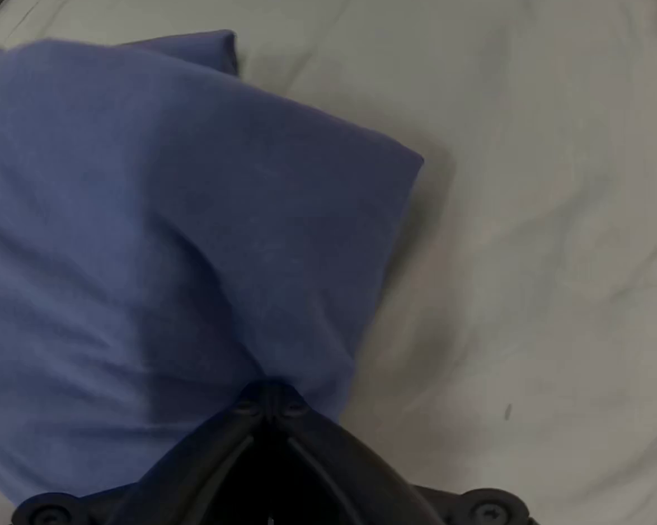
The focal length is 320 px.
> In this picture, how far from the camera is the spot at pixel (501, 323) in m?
0.105 meters
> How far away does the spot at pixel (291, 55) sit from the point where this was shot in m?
0.123 meters
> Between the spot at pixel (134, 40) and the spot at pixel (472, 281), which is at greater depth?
The spot at pixel (134, 40)
